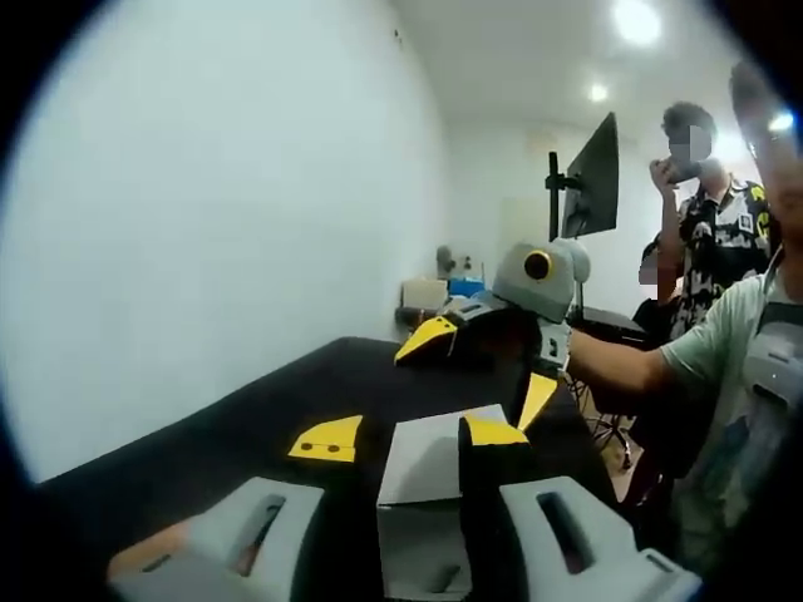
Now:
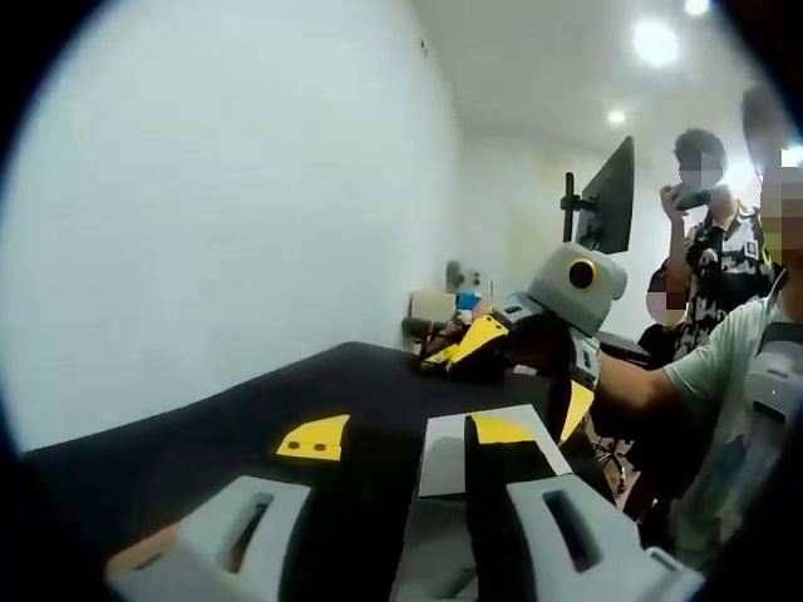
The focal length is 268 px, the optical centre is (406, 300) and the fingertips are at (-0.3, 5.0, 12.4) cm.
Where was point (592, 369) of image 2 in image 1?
[559, 357]
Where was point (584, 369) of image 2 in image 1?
[548, 358]
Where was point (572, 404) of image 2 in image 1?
[530, 396]
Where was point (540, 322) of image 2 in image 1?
[502, 316]
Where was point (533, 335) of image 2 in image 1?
[497, 329]
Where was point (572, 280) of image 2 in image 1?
[529, 272]
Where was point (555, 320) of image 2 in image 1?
[521, 312]
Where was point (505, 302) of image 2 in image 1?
[464, 302]
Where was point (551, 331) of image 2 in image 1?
[517, 323]
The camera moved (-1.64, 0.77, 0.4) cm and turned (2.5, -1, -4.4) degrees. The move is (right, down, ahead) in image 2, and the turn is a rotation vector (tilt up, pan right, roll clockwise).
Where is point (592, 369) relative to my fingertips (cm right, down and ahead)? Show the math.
Same point in image 1: (559, 357)
Lens distortion: too large to triangulate
Estimated depth ≈ 16.6 cm
Right of the camera ≈ 14.5 cm
Down from the camera ≈ 5.3 cm
Offset = (right, down, depth) − fingertips = (14.5, 5.3, 16.6) − (-0.3, 5.0, 12.4) = (14.8, 0.3, 4.2) cm
Between the fingers? no
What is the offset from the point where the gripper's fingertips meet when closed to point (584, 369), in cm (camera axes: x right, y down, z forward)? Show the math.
Same point in image 1: (548, 358)
Lens distortion: too large to triangulate
Estimated depth ≈ 16.4 cm
Right of the camera ≈ 13.3 cm
Down from the camera ≈ 5.1 cm
Offset = (right, down, depth) − fingertips = (13.3, 5.1, 16.4) − (-0.3, 5.0, 12.4) = (13.6, 0.1, 4.0) cm
Between the fingers? no
